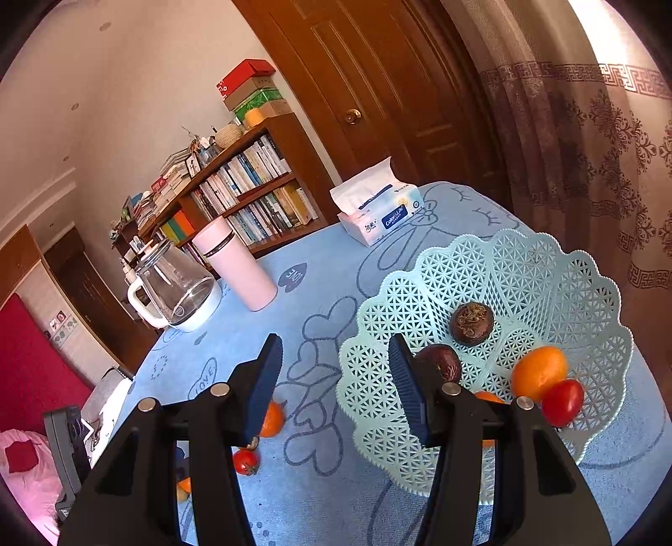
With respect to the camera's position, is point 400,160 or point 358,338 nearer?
point 358,338

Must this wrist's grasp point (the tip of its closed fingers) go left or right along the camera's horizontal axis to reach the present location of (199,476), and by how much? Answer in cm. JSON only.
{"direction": "left", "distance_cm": 3.3}

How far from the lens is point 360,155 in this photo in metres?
1.121

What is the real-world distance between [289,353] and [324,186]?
1.017 metres

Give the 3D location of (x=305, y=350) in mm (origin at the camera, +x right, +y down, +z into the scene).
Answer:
(-32, 88, 294)

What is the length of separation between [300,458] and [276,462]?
2.7cm

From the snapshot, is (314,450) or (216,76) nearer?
(314,450)

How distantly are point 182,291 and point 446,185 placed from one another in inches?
22.75

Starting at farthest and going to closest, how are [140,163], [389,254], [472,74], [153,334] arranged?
[153,334], [140,163], [472,74], [389,254]

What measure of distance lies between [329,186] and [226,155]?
52.8 cm

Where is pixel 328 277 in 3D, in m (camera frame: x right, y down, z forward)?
(-0.007, 0.003, 0.394)

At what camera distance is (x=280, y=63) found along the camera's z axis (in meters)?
0.901

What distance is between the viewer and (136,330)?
11.092 ft

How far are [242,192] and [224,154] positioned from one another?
23.7 cm

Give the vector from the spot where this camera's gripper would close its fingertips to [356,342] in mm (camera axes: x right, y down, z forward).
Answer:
(17, 18, 76)

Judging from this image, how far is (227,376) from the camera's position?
1.053 ft

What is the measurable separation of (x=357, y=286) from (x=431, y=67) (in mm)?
1039

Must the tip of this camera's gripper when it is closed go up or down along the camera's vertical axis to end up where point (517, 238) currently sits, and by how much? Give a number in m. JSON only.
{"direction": "up", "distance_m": 0.069}

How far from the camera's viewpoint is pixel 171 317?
0.487 meters

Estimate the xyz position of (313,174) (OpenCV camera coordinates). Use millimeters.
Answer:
(-91, -466, 1128)

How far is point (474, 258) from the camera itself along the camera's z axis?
0.717 ft

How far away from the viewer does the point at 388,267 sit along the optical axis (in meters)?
0.336

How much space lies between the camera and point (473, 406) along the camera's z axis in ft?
0.215

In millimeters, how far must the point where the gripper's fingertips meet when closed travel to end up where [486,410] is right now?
81

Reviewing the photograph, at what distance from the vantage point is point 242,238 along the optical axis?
1465mm

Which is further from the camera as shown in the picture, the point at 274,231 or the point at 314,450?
the point at 274,231

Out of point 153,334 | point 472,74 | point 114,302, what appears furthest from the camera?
point 114,302
